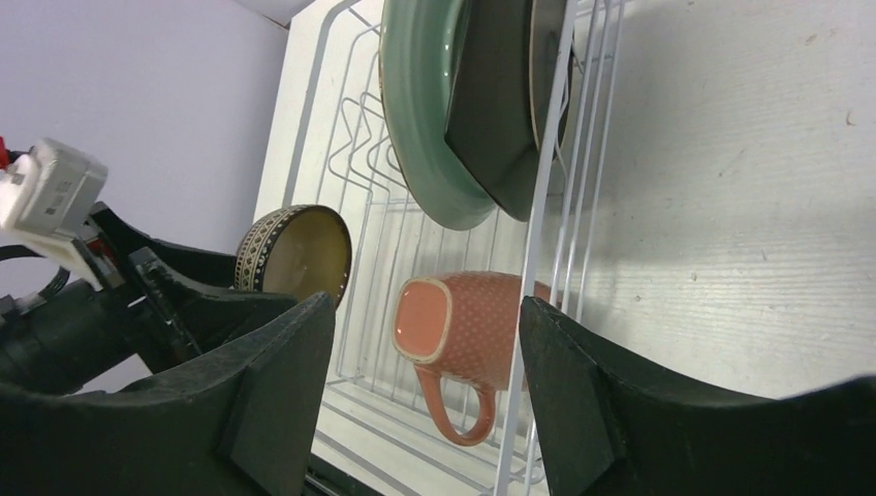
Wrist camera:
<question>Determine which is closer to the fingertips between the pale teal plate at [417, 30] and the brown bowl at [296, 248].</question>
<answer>pale teal plate</answer>
